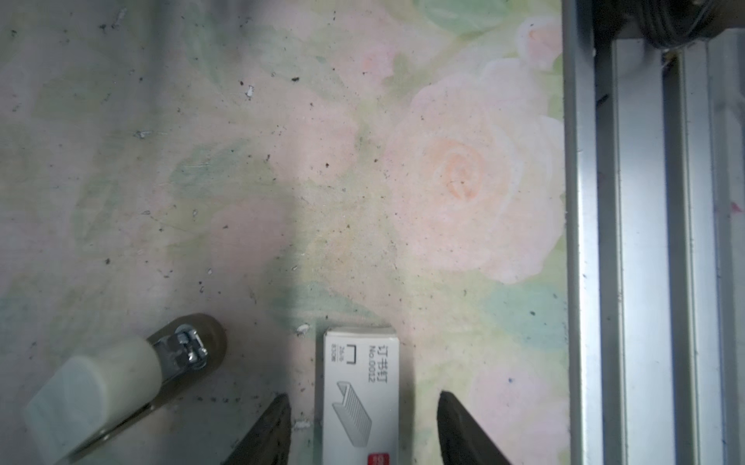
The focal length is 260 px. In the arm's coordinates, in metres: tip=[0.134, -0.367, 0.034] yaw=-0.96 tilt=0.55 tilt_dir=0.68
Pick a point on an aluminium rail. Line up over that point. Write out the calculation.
Aluminium rail: at (645, 241)
Going straight down, the gripper lands at: (360, 400)
Gap right in the image ≈ 0.128 m
Gap up in the image ≈ 0.057 m
Image right, in the arm's axes = (cos(yaw), sin(yaw)) = (cos(-0.96), sin(-0.96)) = (0.574, -0.819)
Image up, in the arm's axes = (-sin(yaw), cos(yaw)) = (0.819, 0.574)
Move = gap right * image right + gap up * image up = 0.128 * (0.574, -0.819) + 0.057 * (0.819, 0.574) = (0.120, -0.072) m
Target = tip + move = (0.134, -0.367) + (0.120, -0.072) = (0.254, -0.439) m
Distance to move = sqrt(0.120^2 + (-0.072)^2) = 0.140 m
Lined up before moving (within 0.02 m)? 0.140 >= 0.02, so no
